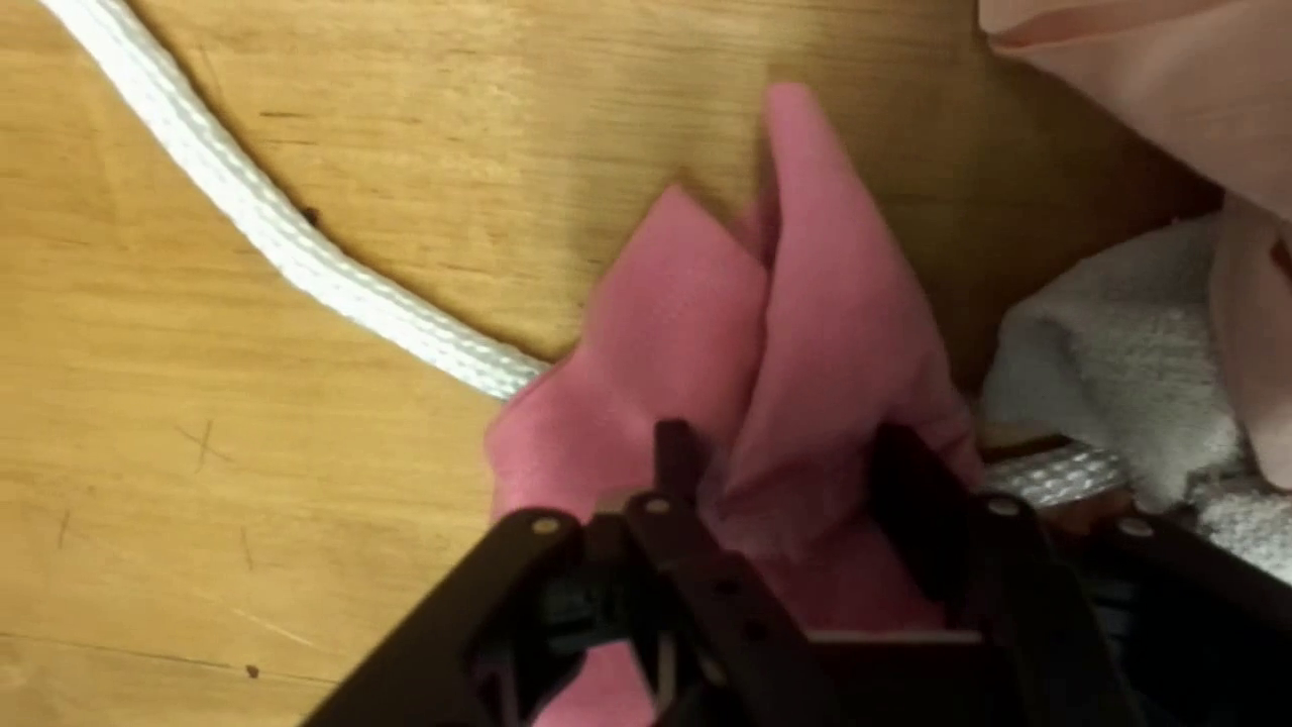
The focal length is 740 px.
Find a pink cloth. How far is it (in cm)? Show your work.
Pixel: (760, 331)
Edges: (602, 282), (969, 417)
Size in the image = sqrt((969 - 602)^2 + (417 - 282)^2) = 391 px
True size ≈ 8.9 cm
Depth = focal length * true size / size in the image = 740 * 8.9 / 391 = 16.8 cm
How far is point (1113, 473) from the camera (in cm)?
17.8
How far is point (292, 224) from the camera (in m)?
0.183
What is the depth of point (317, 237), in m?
0.185
